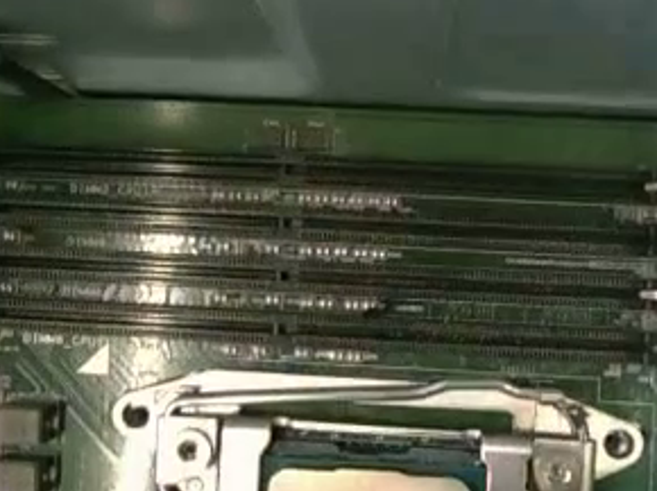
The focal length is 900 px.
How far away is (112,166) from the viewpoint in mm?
179

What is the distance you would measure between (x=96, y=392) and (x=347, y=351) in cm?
5.0

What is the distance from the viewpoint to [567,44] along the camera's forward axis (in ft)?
0.438

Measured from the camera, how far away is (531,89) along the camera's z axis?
0.163 m

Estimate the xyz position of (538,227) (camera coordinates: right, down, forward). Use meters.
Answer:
(0.040, -0.003, 0.171)

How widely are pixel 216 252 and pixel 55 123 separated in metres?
0.041

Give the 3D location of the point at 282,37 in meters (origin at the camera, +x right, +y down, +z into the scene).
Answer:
(-0.007, -0.033, 0.145)

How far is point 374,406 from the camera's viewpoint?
0.565 feet

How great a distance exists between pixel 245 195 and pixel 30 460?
2.60 inches

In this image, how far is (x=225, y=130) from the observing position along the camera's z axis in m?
0.178

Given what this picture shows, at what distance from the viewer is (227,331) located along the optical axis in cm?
17.6

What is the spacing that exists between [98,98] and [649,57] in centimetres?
10.6

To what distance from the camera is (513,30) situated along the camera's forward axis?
5.06 inches

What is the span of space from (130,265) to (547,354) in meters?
0.083

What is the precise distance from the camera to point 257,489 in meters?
0.169

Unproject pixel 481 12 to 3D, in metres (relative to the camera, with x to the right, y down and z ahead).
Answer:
(0.021, -0.031, 0.121)

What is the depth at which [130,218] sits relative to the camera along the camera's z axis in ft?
0.586
